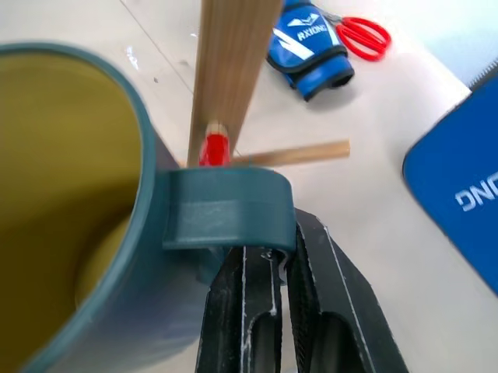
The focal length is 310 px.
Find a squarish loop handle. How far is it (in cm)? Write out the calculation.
Position in the image: (227, 208)
Opposite edges: (228, 246), (230, 167)
Size in the image = √((230 - 228)² + (246 - 167)²) = 79 px
Real size ≈ 1.7 cm
Distance from the camera = focal length · real size / size in the image = 310 · 1.7 / 79 = 6.7 cm
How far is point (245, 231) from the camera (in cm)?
6.5
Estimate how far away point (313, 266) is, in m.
0.066
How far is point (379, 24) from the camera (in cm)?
42.4
